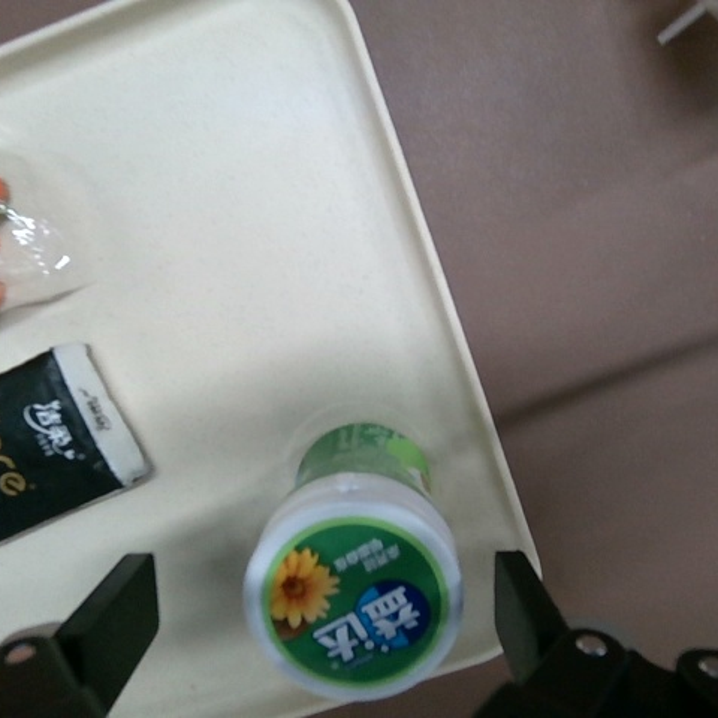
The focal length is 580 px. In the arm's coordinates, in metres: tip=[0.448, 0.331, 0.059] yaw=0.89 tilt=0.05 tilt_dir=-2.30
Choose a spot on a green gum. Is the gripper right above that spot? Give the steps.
Green gum: pixel (352, 585)
Going straight down, the gripper lands at: (330, 557)
Error right in the picture ≈ 0.006 m
Error up in the picture ≈ 0.000 m
Picture right, in the arm's axes = (cos(yaw), sin(yaw)) = (cos(0.89), sin(0.89)) = (0.629, 0.777)
Picture up, in the arm's axes = (-sin(yaw), cos(yaw)) = (-0.777, 0.629)
Move = error right * picture right + error up * picture up = 0.006 * (0.629, 0.777) + 0.000 * (-0.777, 0.629) = (0.004, 0.005) m
Goal = tip + move = (0.448, 0.331) + (0.004, 0.005) = (0.452, 0.336) m
Distance to move = sqrt(0.004^2 + 0.005^2) = 0.006 m
Lined up (within 0.02 m)? 0.006 < 0.02, so yes
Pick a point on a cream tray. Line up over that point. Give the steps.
Cream tray: pixel (256, 225)
Going straight down, the gripper lands at: (330, 557)
Error right in the picture ≈ -0.032 m
Error up in the picture ≈ 0.095 m
Picture right, in the arm's axes = (cos(yaw), sin(yaw)) = (cos(0.89), sin(0.89)) = (0.629, 0.777)
Picture up, in the arm's axes = (-sin(yaw), cos(yaw)) = (-0.777, 0.629)
Move = error right * picture right + error up * picture up = -0.032 * (0.629, 0.777) + 0.095 * (-0.777, 0.629) = (-0.094, 0.035) m
Goal = tip + move = (0.448, 0.331) + (-0.094, 0.035) = (0.354, 0.366) m
Distance to move = sqrt((-0.094)^2 + 0.035^2) = 0.100 m
Lined up before moving (within 0.02 m)? 0.100 >= 0.02, so no
